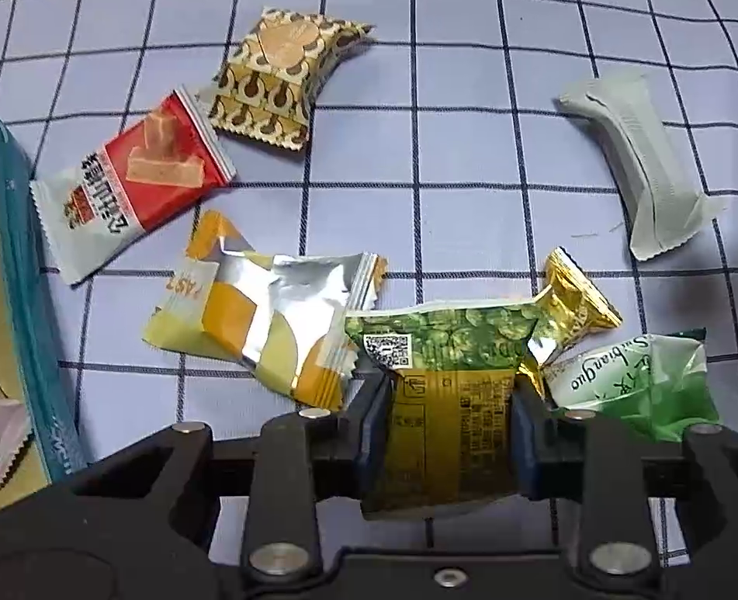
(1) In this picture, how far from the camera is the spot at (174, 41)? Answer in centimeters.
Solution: About 23.2 cm.
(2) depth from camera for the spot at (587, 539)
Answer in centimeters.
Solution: About 6.3 cm.
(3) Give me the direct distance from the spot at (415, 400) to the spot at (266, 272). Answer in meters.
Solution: About 0.068 m.
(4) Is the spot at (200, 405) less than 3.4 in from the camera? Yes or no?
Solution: No.
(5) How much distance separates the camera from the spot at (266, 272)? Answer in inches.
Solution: About 7.1 in.
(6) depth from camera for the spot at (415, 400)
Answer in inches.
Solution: About 5.6 in.
